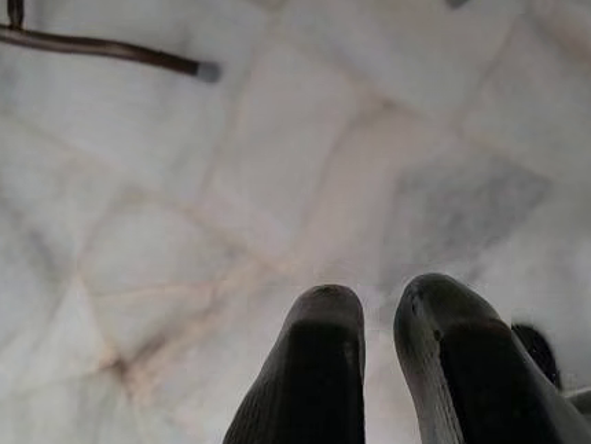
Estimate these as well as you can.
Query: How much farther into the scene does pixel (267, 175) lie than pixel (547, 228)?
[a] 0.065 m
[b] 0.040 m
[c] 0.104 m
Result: c
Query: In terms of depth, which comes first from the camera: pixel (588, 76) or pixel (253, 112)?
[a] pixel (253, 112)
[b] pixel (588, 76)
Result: b
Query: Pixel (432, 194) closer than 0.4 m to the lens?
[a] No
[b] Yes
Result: a
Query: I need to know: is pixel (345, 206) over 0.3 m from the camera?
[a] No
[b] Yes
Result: b
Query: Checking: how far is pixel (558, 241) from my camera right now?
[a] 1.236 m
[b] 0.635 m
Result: b
